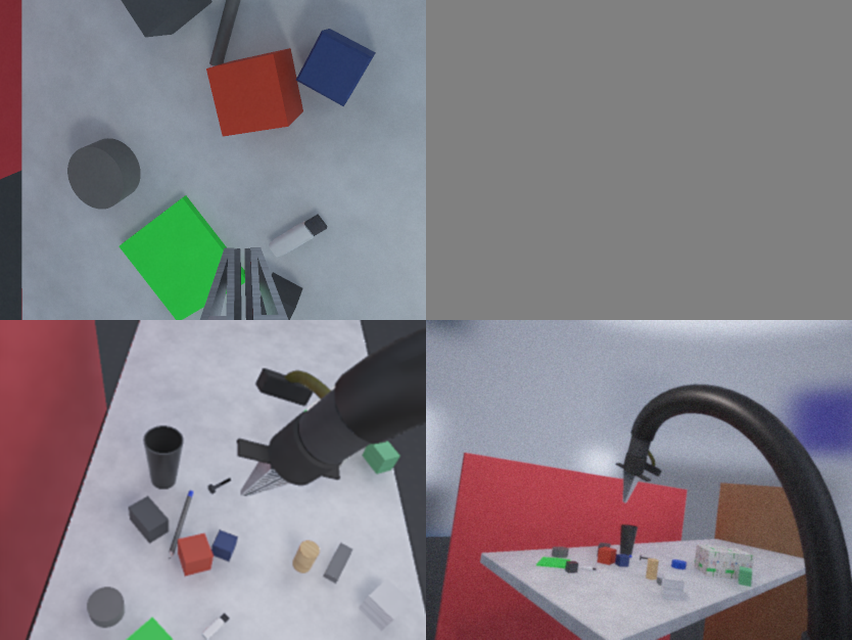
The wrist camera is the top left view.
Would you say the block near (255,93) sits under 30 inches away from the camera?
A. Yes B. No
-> A
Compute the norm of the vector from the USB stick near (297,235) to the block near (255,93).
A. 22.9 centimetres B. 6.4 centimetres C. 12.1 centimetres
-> C
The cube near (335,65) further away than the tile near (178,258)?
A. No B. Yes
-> A
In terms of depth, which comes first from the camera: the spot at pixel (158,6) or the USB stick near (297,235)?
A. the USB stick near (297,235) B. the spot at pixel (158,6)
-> B
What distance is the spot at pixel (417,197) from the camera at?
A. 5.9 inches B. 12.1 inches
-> B
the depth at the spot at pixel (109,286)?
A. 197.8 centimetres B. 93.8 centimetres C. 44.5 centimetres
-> C
